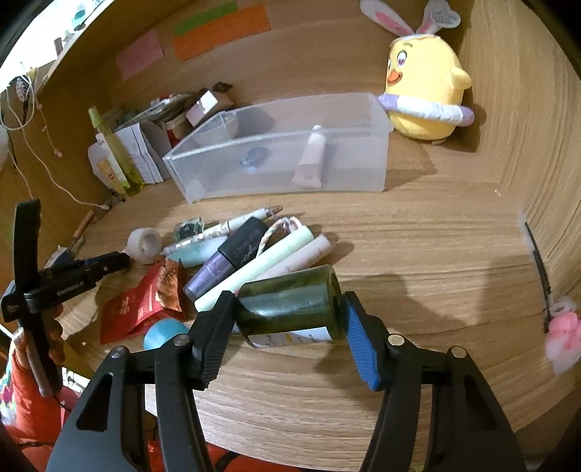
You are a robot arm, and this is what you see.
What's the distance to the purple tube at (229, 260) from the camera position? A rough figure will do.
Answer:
18 cm
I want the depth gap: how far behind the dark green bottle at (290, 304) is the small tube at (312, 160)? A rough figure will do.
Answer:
11 cm
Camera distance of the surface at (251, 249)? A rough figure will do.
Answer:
18 cm
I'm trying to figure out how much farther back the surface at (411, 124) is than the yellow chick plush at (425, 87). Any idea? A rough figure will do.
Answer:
5 cm
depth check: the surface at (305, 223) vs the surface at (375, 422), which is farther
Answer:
The surface at (305, 223)
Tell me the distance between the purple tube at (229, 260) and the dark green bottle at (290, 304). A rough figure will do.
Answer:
9 cm
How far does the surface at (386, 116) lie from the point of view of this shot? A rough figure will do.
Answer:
18 cm
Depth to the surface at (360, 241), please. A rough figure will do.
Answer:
18 cm
